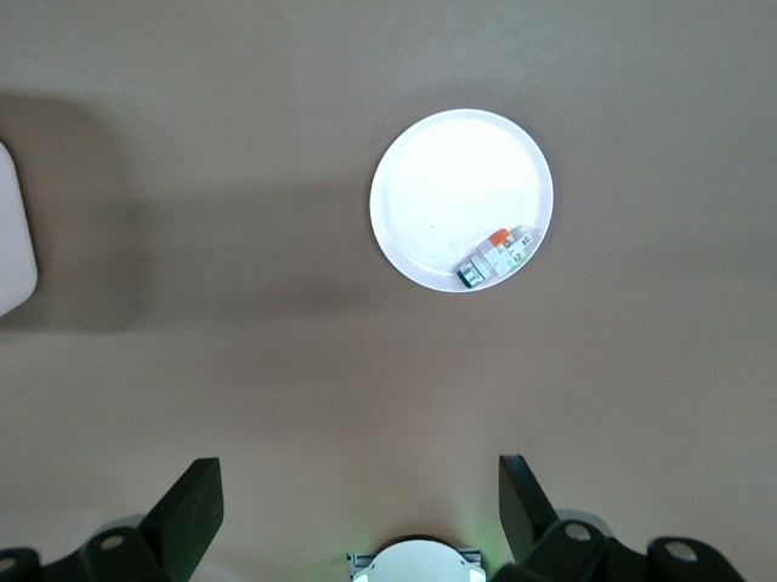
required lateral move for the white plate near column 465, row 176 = Right
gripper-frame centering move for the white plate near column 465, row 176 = Right by 89 millimeters / up by 141 millimeters
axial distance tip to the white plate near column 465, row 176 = 330 millimeters
